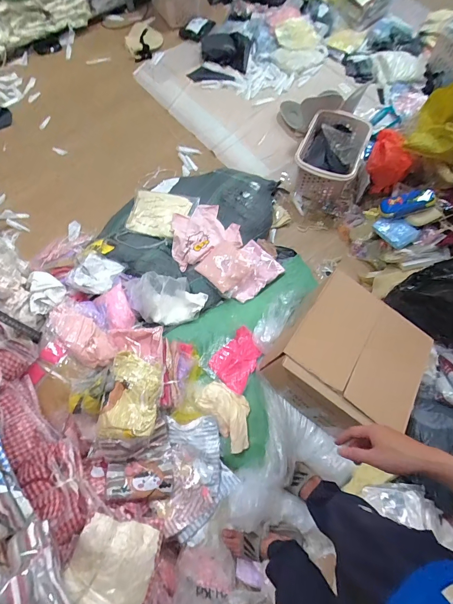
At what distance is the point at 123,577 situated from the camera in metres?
0.844

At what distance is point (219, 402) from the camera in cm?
118.9

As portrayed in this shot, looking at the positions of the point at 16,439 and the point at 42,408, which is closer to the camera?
the point at 16,439

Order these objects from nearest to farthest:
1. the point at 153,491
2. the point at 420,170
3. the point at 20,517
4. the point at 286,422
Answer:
the point at 20,517, the point at 153,491, the point at 286,422, the point at 420,170

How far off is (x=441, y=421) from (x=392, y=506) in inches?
13.87

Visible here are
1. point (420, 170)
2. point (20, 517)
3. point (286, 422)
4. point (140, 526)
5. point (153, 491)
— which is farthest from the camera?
point (420, 170)

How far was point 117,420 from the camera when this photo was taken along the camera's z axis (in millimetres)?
1111

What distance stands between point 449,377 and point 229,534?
3.464 feet

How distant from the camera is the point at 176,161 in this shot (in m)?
2.380

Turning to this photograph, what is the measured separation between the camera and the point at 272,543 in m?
1.116

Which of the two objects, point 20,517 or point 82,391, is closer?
point 20,517

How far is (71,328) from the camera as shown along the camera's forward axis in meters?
1.190

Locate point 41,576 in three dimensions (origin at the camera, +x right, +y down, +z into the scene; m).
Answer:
(-0.289, 0.428, 0.512)

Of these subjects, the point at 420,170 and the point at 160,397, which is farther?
the point at 420,170

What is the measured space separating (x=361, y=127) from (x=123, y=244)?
5.711 feet

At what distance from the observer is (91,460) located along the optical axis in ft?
3.781

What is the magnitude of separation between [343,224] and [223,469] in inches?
56.19

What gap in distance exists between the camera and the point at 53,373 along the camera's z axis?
1166 millimetres

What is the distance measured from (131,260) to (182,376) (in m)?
0.629

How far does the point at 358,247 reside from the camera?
5.993ft

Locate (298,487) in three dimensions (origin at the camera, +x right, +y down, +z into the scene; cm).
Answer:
(26.5, 68.3, 120.5)

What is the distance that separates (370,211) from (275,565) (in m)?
1.683

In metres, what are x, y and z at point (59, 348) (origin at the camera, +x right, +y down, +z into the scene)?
(-0.605, 0.169, 1.187)
